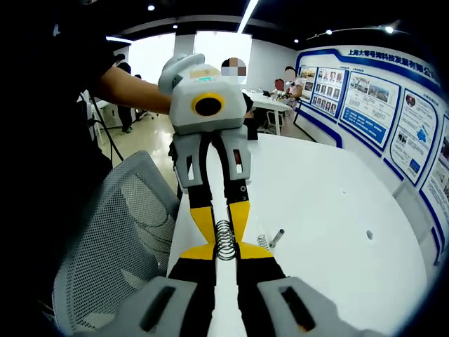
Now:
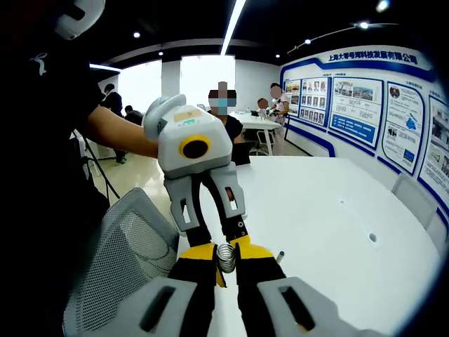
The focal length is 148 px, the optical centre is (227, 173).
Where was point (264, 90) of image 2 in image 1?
[279, 73]
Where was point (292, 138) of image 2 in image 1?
[302, 124]
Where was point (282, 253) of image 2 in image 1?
[282, 231]
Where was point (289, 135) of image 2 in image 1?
[298, 120]
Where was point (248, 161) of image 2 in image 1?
[255, 137]
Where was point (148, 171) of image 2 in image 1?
[153, 142]
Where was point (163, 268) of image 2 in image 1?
[161, 238]
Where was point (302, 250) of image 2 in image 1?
[301, 233]
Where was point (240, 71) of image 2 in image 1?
[256, 50]
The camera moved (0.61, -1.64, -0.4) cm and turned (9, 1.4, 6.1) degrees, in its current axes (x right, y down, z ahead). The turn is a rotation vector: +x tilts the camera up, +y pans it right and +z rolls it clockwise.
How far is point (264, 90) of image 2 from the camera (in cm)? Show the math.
In image 1: (279, 73)
Lens distortion: too large to triangulate
Depth ≈ 407.5 cm
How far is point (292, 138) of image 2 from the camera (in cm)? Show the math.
In image 1: (302, 124)
Lens distortion: too large to triangulate
Depth ≈ 377.0 cm
